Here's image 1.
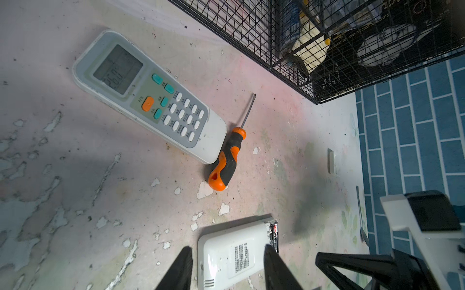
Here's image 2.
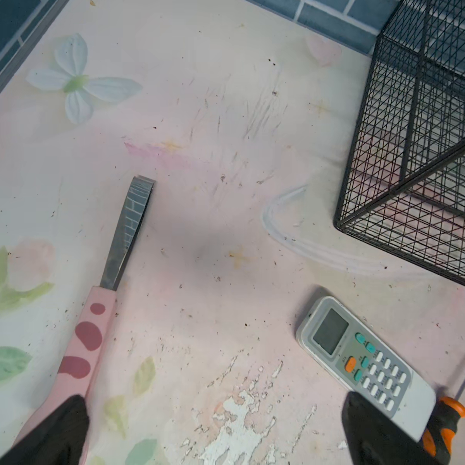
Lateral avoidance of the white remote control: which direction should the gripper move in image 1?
right

